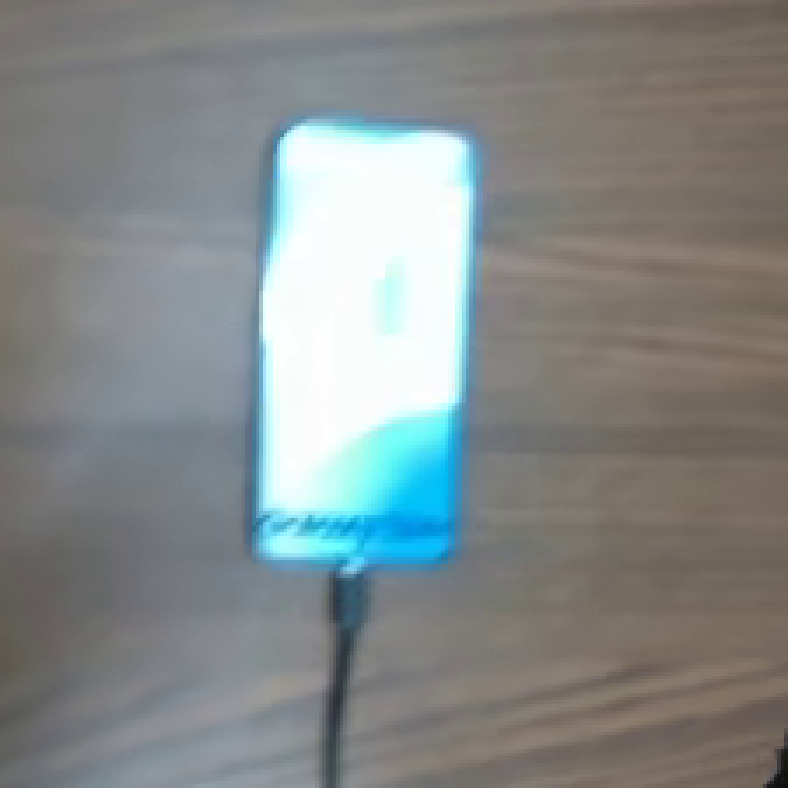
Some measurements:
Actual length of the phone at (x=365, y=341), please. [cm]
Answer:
Judging from the image, the phone at (x=365, y=341) is about 16.0 cm long.
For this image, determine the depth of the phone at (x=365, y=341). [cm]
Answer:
The estimated depth of the phone at (x=365, y=341) from the camera is 41.4 cm.
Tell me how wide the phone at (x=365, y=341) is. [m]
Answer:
The physical width of the phone at (x=365, y=341) comes out to 0.077 m.
